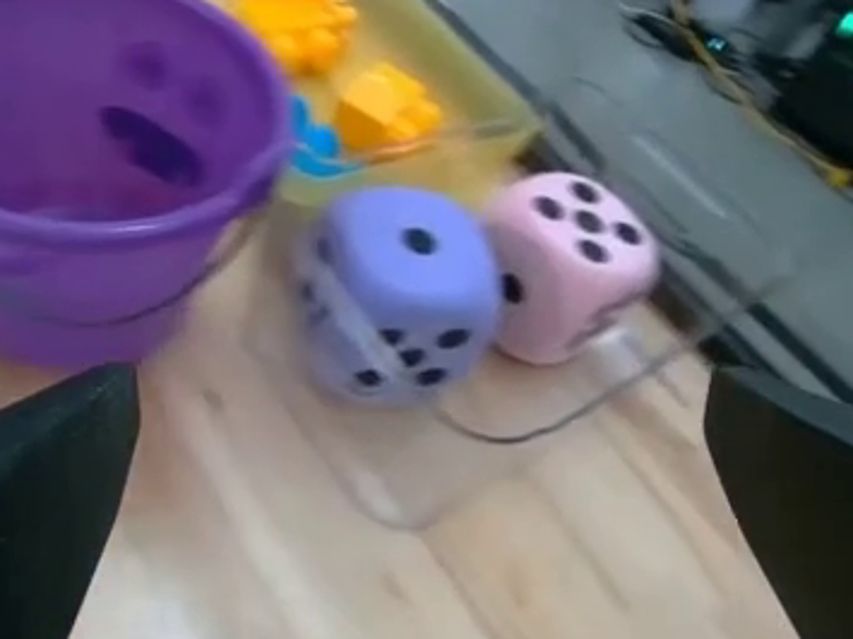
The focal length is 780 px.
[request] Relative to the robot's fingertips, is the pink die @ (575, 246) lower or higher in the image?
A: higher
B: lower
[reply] A
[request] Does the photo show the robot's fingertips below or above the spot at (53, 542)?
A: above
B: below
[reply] A
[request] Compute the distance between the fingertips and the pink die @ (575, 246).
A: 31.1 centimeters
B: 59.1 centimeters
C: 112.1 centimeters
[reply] A
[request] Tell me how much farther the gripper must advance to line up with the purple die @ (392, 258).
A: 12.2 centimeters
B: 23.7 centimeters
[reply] B
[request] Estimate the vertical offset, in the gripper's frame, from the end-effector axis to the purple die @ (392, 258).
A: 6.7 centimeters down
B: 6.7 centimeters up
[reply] A
